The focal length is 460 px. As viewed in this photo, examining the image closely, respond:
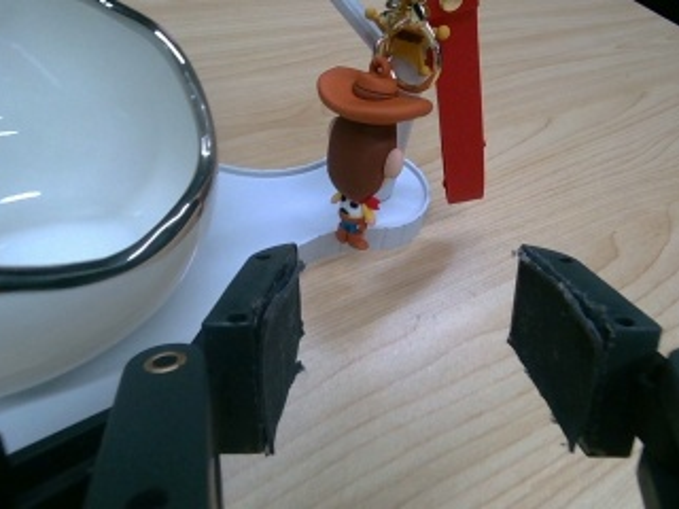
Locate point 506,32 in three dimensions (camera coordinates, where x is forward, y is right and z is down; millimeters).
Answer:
(390, 145, -192)

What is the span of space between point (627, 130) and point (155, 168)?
1.017 ft

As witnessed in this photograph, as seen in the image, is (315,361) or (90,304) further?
(315,361)

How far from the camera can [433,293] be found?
8.18 inches

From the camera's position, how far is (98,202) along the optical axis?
0.189 m

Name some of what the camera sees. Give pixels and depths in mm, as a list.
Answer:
- bowl [41, 160]: 177 mm
- red strap [459, 104]: 175 mm
- orange hat [368, 104]: 151 mm

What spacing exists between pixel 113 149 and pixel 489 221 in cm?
17.8

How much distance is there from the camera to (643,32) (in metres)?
0.431

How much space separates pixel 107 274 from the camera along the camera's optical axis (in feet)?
0.366

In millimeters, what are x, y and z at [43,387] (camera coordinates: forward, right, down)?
(152, -95, 43)

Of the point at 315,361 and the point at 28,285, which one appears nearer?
the point at 28,285

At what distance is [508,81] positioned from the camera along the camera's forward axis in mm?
337

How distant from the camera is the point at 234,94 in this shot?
0.935 ft

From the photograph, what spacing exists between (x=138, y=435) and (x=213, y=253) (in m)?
0.142

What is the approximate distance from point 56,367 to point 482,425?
0.142 metres

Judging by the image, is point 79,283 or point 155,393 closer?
point 155,393

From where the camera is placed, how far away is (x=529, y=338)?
96mm

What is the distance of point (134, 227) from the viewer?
187 millimetres
